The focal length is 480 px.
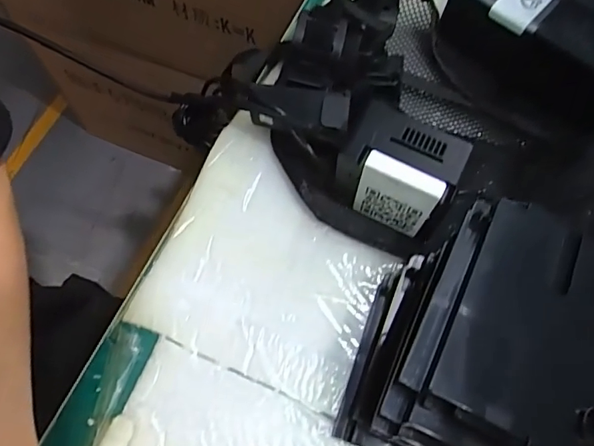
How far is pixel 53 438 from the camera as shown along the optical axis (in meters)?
0.310

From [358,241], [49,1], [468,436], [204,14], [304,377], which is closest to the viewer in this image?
[468,436]

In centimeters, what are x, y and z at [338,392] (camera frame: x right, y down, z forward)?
(2.8, 11.3, 31.1)

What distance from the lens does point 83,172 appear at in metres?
1.198

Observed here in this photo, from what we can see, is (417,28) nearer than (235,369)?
No

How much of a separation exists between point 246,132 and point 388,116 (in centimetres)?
12.9

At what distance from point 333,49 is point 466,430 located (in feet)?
0.845

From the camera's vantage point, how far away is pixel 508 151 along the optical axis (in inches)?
14.62

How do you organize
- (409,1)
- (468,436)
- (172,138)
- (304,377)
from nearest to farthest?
1. (468,436)
2. (304,377)
3. (409,1)
4. (172,138)

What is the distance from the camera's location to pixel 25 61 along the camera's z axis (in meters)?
1.124

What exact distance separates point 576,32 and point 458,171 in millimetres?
176

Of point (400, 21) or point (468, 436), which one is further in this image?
point (400, 21)

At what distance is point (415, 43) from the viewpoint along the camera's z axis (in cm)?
41.4

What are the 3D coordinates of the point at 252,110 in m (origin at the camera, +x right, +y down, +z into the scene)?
(-0.032, -0.082, 0.353)

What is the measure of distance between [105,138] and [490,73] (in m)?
1.016

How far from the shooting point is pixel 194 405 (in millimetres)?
308

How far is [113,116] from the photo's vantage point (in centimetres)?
103.9

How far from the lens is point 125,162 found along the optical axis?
1201mm

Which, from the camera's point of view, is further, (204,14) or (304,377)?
(204,14)

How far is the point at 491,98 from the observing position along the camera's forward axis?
1.233 feet

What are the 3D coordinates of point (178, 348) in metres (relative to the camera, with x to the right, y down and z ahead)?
(-0.080, 0.085, 0.321)

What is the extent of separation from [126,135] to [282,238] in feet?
2.879

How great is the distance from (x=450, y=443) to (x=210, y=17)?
0.585 metres
